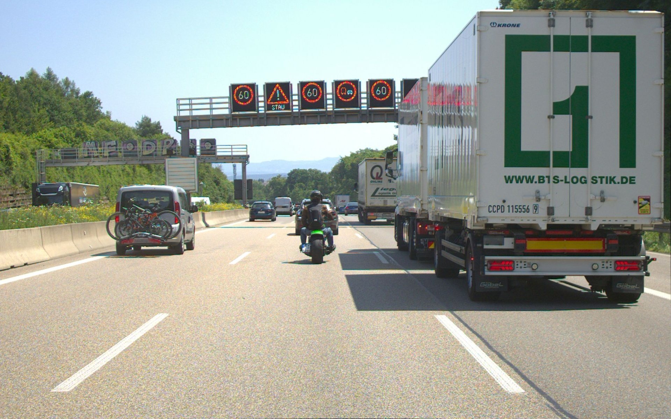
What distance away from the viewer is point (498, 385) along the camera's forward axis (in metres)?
9.44

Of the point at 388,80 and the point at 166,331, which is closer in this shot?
the point at 166,331

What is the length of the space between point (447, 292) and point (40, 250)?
12.2m

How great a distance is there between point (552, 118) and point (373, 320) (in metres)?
3.63

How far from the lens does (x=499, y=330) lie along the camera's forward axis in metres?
13.2

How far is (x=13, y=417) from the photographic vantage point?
7.99m

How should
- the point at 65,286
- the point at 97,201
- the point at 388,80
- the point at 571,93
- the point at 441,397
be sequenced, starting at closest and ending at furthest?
the point at 441,397
the point at 571,93
the point at 65,286
the point at 97,201
the point at 388,80

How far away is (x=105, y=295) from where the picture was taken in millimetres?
17732

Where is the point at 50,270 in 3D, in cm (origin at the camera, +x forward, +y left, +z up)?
(2364, 558, -128)

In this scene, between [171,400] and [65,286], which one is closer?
[171,400]

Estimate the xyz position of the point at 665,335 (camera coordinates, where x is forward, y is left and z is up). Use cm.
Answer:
(1284, -356, -139)

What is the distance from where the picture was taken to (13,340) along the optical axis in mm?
12193

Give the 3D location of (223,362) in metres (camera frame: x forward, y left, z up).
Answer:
(10.73, 0.98, -1.40)

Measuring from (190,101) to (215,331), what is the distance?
55.1m

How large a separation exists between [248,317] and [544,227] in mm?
4372

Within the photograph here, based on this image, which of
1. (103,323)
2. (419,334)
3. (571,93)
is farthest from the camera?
(571,93)

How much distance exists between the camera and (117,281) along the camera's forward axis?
20.4 metres

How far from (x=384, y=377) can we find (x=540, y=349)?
8.02ft

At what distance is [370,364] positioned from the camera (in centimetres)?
1067

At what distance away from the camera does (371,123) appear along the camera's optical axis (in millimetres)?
66698

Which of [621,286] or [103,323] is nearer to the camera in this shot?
[103,323]

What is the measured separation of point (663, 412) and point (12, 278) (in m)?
15.2

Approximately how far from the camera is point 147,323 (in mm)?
13738
